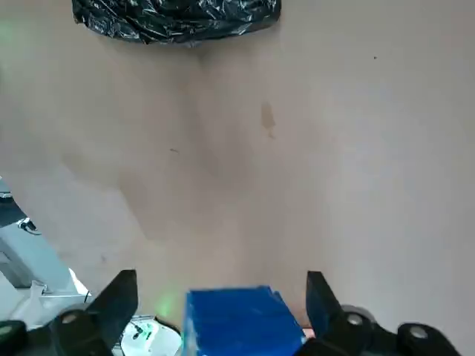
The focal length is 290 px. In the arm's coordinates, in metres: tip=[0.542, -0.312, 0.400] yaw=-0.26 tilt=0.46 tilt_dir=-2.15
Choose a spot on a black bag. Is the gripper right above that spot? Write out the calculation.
Black bag: pixel (165, 21)
Spot straight below the gripper: (223, 275)
Gap right in the image: about -0.169 m
Gap up in the image: about 0.103 m
Image right, in the arm's axes = (cos(yaw), sin(yaw)) = (cos(-0.26), sin(-0.26)) = (0.966, -0.257)
Image up, in the arm's axes = (-sin(yaw), cos(yaw)) = (0.257, 0.966)
Move = gap right * image right + gap up * image up = -0.169 * (0.966, -0.257) + 0.103 * (0.257, 0.966) = (-0.137, 0.143) m
New position = tip + move = (0.542, -0.312) + (-0.137, 0.143) = (0.405, -0.169) m
Distance to move = sqrt((-0.137)^2 + 0.143^2) = 0.198 m
Lined up (within 0.02 m)? 0.198 >= 0.02, so no
